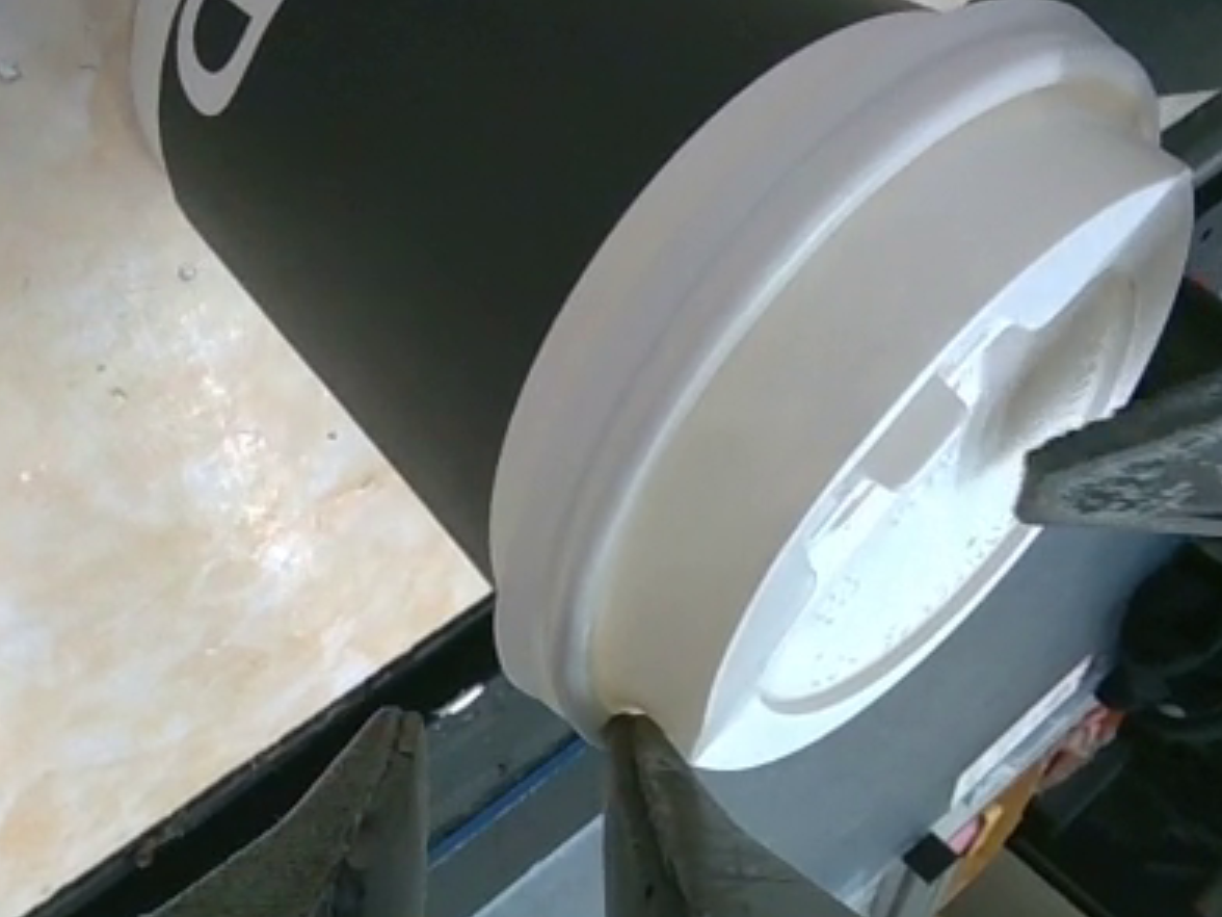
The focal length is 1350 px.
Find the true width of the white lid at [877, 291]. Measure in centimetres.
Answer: About 8.1 cm.
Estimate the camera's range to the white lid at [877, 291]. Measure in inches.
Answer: It's about 4.4 in away.
